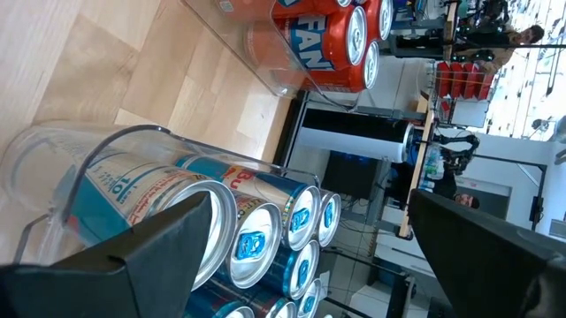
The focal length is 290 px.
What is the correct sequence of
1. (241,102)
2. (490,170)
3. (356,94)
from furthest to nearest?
(490,170) > (356,94) > (241,102)

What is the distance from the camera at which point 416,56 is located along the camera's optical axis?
340.7cm

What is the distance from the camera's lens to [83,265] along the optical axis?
58 millimetres

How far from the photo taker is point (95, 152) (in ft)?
0.441

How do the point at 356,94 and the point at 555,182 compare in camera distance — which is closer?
the point at 356,94

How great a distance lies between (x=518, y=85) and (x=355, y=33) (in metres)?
5.059

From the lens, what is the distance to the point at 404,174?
10.530ft

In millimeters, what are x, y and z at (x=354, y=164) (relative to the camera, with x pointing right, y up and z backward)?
(756, -72, -2986)

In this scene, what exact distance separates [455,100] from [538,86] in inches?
52.87

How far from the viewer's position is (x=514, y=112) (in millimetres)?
3993

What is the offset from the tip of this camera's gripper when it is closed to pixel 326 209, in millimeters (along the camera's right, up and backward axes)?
(31, -29, -156)

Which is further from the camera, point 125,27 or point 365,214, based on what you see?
point 365,214

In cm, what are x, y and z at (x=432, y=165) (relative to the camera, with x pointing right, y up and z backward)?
(159.5, -8.2, -301.2)

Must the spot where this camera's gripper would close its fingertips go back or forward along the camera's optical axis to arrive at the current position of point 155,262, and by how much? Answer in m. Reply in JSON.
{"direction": "back", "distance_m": 0.040}

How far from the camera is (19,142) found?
0.567ft

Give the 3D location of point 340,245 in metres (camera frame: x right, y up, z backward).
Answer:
(0.684, -1.018, -3.347)

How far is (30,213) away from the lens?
7.33 inches

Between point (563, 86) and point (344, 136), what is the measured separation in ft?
13.409

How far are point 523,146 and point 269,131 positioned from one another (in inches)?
180.39

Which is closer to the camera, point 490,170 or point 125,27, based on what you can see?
point 125,27

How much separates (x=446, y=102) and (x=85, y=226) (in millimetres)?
6201

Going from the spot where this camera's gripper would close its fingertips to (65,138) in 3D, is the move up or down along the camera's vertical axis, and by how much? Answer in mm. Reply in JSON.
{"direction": "up", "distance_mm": 30}

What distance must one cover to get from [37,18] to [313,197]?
8.64 inches

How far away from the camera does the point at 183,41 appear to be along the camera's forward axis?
26.4cm

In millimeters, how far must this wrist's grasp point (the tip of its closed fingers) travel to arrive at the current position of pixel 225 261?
67

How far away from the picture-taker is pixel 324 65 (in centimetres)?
30.6

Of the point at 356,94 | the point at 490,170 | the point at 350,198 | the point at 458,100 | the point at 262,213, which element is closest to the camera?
the point at 262,213
